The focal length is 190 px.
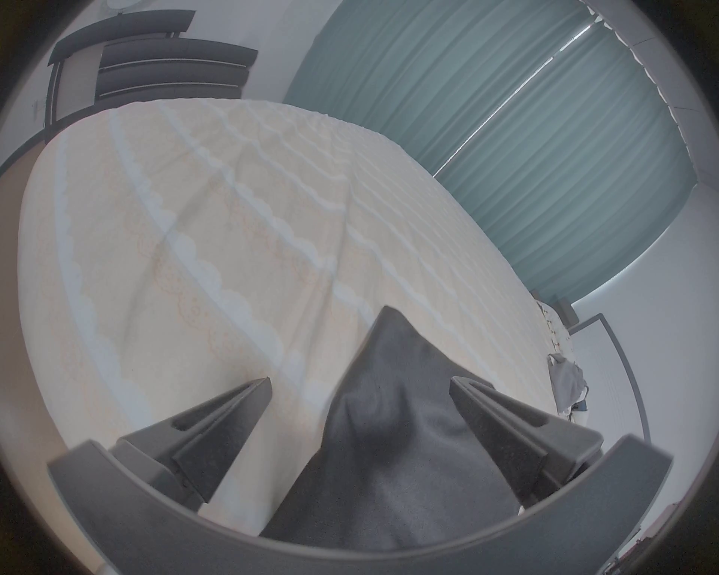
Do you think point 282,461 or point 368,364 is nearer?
point 282,461

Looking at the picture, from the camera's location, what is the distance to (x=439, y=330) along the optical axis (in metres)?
0.212

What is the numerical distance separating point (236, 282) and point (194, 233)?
48mm

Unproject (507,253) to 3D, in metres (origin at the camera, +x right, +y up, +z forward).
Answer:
(1.220, 0.280, 1.338)

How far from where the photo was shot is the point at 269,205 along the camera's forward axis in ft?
0.510

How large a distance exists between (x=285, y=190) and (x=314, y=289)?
0.384ft

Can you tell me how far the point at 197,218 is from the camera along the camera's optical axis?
11.0 cm

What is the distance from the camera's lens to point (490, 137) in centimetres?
97.0

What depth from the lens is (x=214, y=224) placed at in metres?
0.116

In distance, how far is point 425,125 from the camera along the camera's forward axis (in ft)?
3.663

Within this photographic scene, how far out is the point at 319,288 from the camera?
141mm

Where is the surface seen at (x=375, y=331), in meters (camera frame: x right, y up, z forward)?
(0.013, -0.034, 0.151)

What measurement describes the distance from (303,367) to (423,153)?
5.368 feet

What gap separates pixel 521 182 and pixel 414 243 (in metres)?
1.481

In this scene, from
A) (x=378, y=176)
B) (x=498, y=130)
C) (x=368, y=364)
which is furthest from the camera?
(x=498, y=130)

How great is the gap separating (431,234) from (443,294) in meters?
0.155

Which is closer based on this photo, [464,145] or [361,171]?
[361,171]

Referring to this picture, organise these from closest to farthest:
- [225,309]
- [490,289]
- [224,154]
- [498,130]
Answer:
[225,309]
[224,154]
[490,289]
[498,130]

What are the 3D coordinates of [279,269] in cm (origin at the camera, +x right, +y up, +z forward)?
(-5.6, 1.3, 13.0)

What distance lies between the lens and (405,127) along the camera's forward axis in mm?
1181

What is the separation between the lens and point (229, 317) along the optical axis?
9.6cm

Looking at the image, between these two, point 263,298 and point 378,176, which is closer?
point 263,298

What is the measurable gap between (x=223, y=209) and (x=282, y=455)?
167mm
